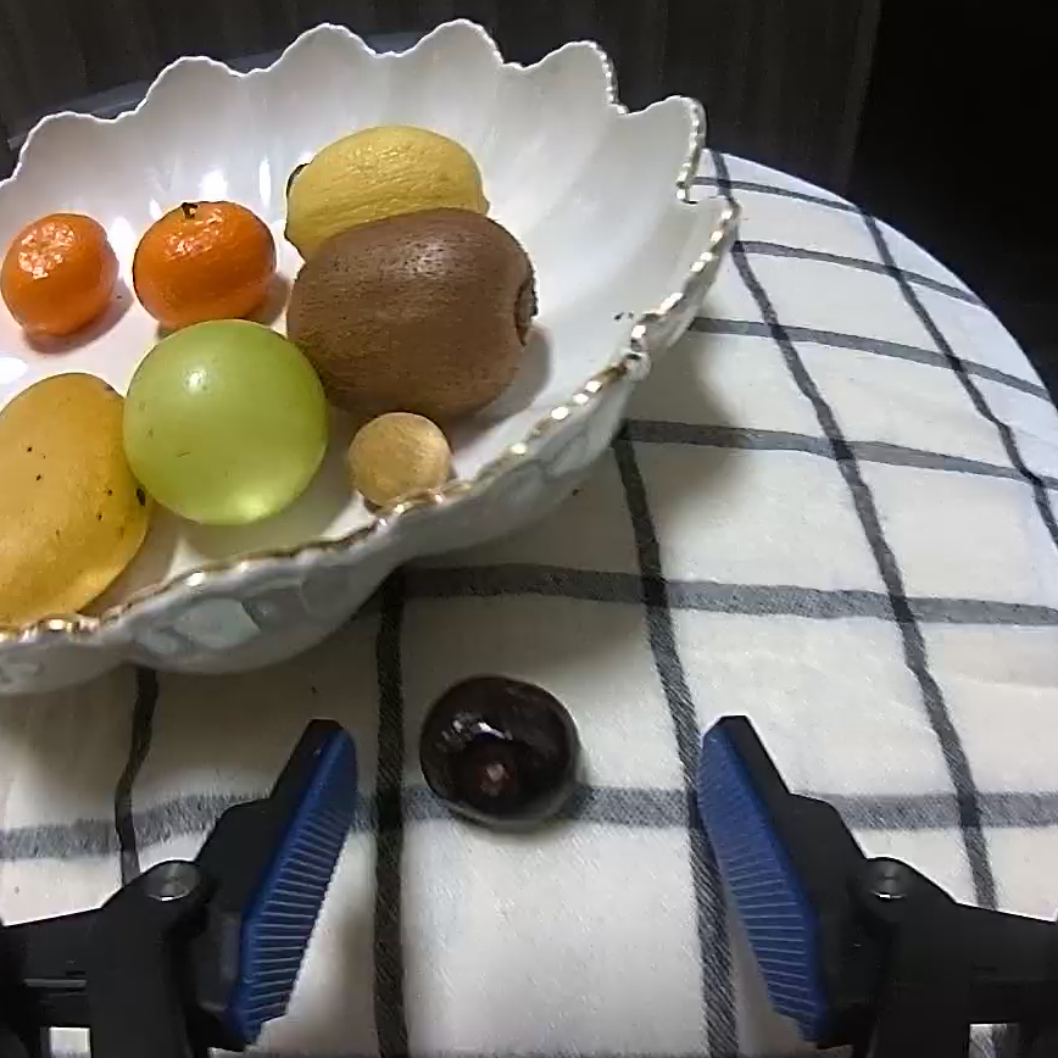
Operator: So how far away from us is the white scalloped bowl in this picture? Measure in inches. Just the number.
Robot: 8.5
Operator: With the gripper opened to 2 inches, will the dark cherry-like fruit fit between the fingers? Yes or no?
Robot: yes
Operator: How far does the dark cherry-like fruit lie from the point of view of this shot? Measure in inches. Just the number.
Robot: 5.1
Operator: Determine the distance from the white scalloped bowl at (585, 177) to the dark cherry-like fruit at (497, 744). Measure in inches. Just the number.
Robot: 6.9
